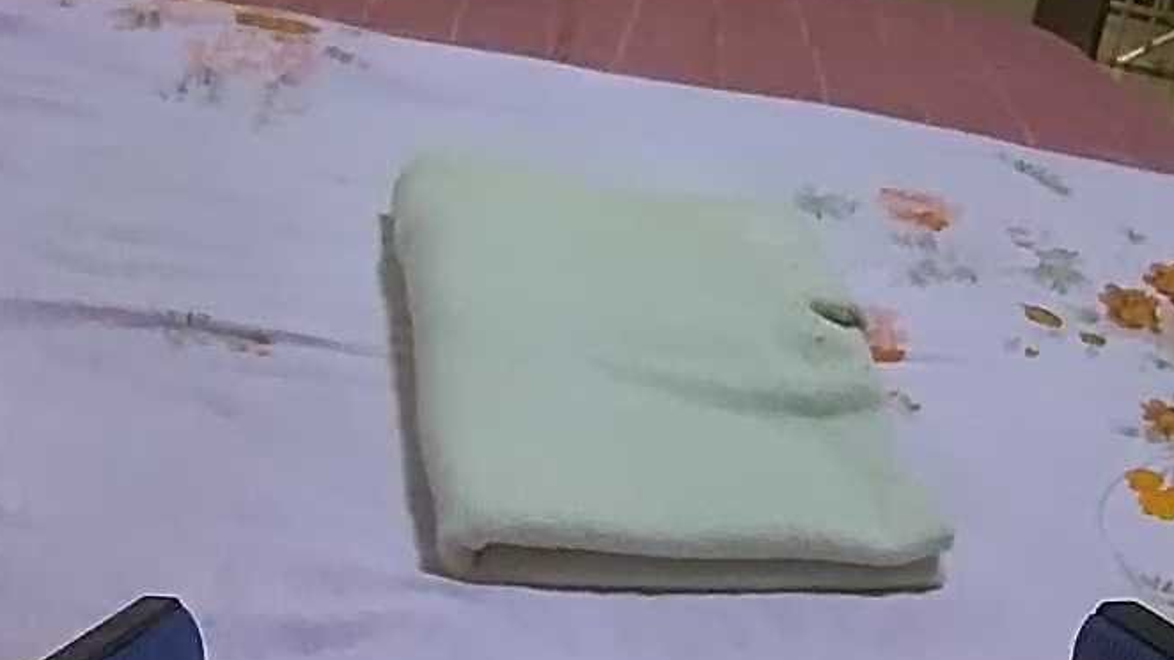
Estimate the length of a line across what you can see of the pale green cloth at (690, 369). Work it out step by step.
Real span ≈ 18.6 cm
Opposite edges: (400, 367), (877, 371)
Apparent span = √((877 − 400)² + (371 − 367)²) = 477 px
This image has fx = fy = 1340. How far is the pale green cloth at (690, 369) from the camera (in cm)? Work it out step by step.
Depth = focal length × real span ÷ apparent span = 1340 × 18.6 ÷ 477 = 52.3 cm
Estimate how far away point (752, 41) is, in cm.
202.2
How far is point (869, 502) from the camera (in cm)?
47.5
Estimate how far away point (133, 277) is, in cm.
55.4
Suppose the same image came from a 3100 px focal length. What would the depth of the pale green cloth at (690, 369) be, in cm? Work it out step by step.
Depth = focal length × real span ÷ apparent span = 3100 × 18.6 ÷ 477 = 120.9 cm
